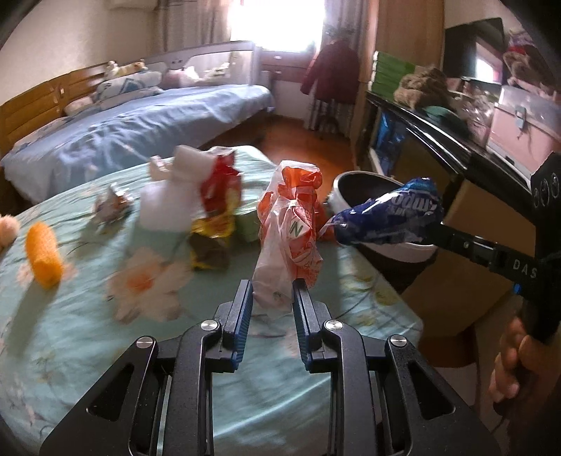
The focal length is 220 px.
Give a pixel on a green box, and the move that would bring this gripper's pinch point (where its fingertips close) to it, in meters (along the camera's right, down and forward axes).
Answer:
(247,225), offset (-0.024, -0.041, 0.097)

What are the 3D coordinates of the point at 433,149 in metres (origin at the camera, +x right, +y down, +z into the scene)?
(0.386, -0.192, 0.378)

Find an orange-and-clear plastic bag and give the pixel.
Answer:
[289, 228]

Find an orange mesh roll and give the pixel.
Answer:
[44, 256]

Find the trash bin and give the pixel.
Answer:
(403, 247)

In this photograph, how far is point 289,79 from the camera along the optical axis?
7.071ft

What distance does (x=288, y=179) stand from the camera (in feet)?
0.52

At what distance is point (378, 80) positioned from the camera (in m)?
1.12

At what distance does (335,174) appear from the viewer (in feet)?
4.89

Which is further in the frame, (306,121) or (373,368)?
(306,121)

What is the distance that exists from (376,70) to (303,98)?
4.305ft

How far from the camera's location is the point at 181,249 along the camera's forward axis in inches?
9.55

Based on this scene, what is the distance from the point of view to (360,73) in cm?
151.1

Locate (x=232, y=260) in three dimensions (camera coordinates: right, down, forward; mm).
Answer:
(-42, 33, 237)

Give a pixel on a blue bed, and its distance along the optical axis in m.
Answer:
[140,126], 0.566 m

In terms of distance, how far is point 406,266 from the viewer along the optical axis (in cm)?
24.3

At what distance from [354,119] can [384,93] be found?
72.9cm

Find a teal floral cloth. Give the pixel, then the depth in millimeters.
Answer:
(105,316), 164 millimeters

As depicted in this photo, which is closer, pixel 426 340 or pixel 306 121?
pixel 426 340

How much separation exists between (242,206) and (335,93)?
208.0cm

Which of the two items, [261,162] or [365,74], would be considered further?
[365,74]

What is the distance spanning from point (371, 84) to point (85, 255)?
1.75 m

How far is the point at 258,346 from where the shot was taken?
0.547 feet
